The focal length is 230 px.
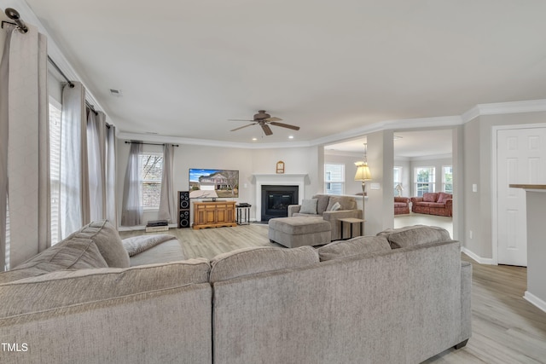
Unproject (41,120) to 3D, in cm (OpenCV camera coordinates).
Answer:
(-155, -41, 155)

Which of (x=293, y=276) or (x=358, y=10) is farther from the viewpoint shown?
(x=358, y=10)

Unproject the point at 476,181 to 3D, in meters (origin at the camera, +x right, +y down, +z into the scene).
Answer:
(3.31, -0.01, 3.75)

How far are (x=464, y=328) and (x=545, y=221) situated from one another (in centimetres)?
150

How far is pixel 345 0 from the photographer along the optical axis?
60.2 inches

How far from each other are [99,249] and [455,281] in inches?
101

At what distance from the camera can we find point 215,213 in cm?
632

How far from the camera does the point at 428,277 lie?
59.4 inches

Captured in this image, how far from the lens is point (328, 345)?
1.20 m

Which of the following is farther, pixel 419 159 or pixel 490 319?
pixel 419 159

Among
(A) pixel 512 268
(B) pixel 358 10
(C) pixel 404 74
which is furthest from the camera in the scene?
(A) pixel 512 268

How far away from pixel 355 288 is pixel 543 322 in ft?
7.20

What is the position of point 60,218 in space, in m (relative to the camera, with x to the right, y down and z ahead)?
(-2.15, 0.37, 2.34)

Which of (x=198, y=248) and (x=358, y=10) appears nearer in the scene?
(x=358, y=10)

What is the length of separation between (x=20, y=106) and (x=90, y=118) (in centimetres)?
188

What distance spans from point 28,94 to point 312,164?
19.3 feet

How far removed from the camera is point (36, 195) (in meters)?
1.50

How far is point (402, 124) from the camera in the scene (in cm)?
444

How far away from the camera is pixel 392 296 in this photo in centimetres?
138

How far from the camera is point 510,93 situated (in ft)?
10.1

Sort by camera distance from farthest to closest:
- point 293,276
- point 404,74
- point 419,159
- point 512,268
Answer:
point 419,159
point 512,268
point 404,74
point 293,276

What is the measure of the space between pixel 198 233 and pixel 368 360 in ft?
16.1

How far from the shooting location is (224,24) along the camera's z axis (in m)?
1.78
